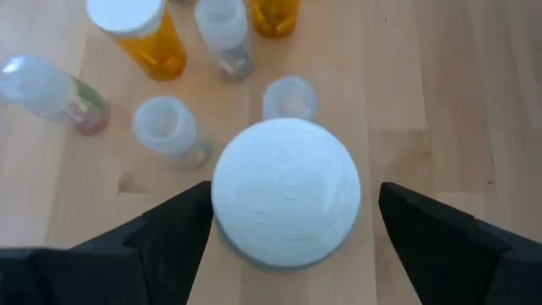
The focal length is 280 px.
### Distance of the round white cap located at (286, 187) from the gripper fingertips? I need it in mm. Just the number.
25

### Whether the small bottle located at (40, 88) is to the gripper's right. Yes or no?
No

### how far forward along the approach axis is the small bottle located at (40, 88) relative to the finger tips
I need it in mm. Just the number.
67

